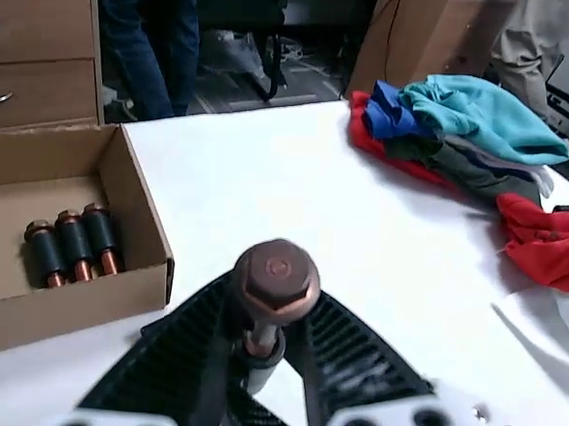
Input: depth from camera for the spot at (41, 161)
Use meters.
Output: 0.37 meters
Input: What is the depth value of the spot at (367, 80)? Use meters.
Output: 2.06 meters
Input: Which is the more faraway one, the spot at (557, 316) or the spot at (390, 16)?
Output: the spot at (390, 16)
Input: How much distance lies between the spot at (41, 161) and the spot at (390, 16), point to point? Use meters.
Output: 1.82 meters
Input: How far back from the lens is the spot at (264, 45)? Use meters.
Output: 2.14 meters
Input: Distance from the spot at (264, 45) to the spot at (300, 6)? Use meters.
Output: 0.44 meters
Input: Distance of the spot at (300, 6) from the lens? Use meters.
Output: 2.38 meters
